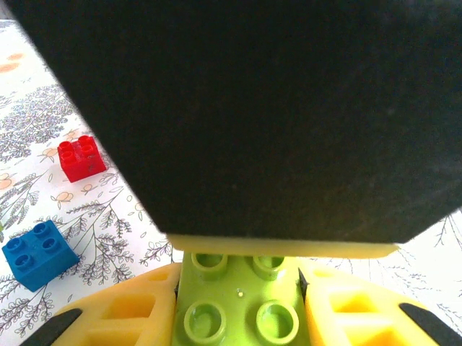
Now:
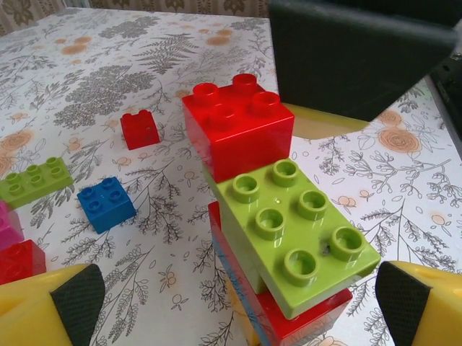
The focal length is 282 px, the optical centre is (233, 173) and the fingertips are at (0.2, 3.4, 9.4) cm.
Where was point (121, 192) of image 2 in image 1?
[57, 239]
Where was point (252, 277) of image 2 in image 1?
out of view
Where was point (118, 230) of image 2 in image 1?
[58, 283]
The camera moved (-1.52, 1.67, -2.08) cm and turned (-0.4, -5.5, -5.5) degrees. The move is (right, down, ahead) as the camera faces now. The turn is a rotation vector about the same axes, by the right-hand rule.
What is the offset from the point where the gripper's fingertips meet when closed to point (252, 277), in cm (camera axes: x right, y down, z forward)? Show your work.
Same point in image 1: out of view, so can't triangulate
Estimated depth ≈ 9.9 cm
Right of the camera = (x − centre x) × depth ÷ focal length = (252 − 233) × 9.9 ÷ 282 = 0.7 cm
Down from the camera = (y − centre y) × depth ÷ focal length = (277 − 173) × 9.9 ÷ 282 = 3.7 cm
From the fingertips = (right, down, depth) − fingertips = (0.7, 3.7, 9.9) − (0.2, 3.4, 9.4) = (0.5, 0.3, 0.5) cm
Between the fingers? yes
